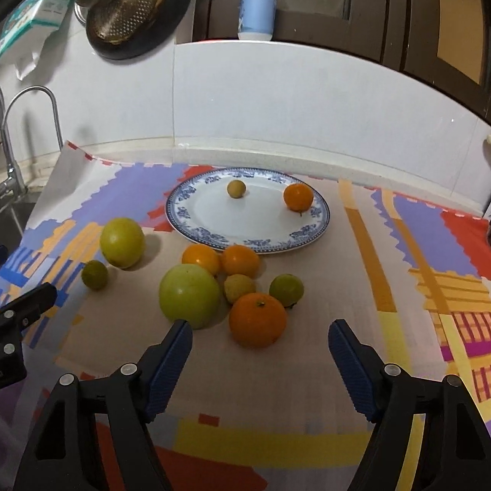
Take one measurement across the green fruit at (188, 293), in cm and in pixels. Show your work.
Actual size ≈ 4.6 cm
Edges: (159, 284), (218, 304)
Apparent size = sqrt((218 - 159)^2 + (304 - 284)^2) = 62 px
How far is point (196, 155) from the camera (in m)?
0.388
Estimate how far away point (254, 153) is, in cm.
37.8
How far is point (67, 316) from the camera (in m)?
0.161
